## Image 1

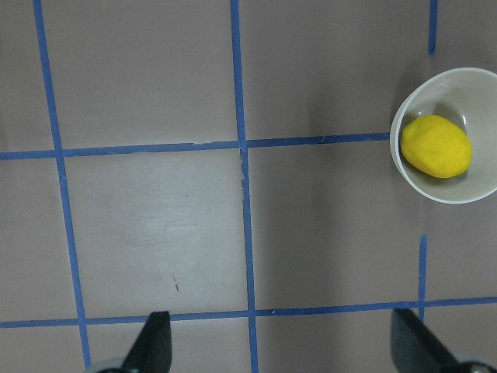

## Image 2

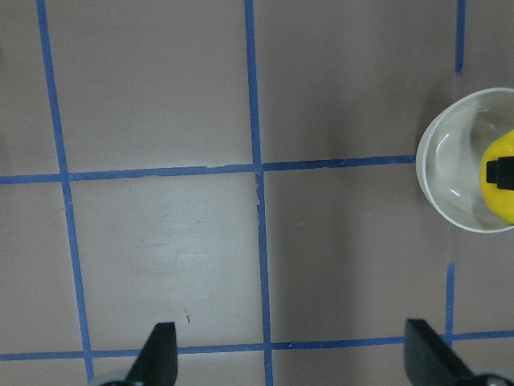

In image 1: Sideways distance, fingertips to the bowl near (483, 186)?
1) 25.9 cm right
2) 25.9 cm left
1
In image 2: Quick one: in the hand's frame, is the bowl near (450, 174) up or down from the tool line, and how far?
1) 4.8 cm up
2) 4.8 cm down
1
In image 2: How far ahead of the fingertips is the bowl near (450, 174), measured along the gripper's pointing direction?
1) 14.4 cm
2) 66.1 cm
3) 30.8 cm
3
